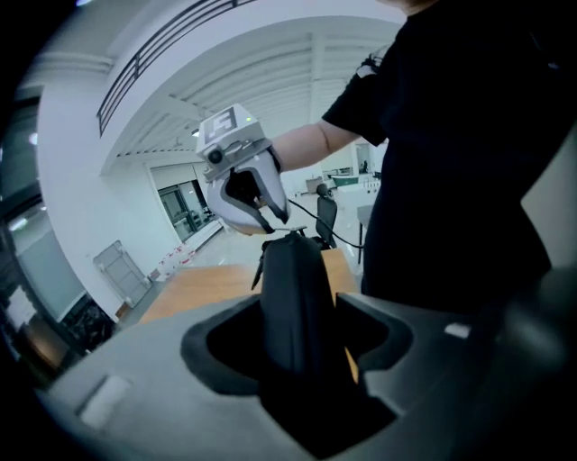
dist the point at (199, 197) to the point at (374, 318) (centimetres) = 481
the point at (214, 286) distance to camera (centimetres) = 53
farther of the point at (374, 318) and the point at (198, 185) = point at (198, 185)
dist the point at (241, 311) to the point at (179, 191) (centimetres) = 440
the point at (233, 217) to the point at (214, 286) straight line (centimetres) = 57
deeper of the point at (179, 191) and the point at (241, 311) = point at (179, 191)
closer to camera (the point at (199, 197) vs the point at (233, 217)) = point at (233, 217)
